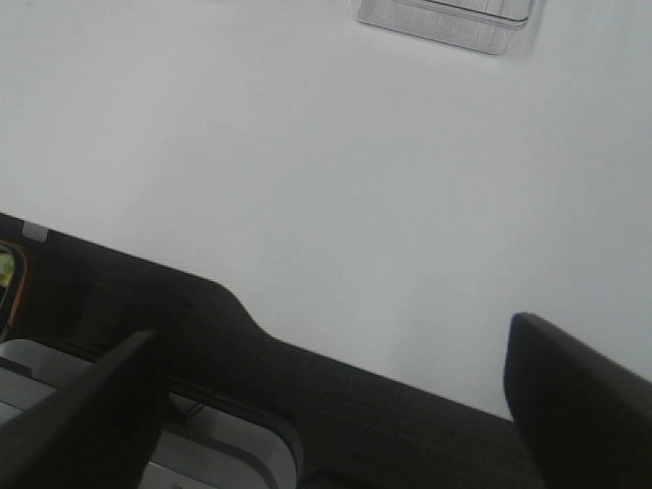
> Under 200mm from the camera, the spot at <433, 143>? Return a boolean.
false
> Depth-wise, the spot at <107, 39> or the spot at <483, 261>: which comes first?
the spot at <483, 261>
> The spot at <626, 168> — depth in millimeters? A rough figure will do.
367mm
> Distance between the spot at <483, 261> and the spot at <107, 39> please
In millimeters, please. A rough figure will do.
342mm
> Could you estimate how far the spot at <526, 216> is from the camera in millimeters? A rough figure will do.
362mm
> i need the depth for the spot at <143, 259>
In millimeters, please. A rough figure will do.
378mm
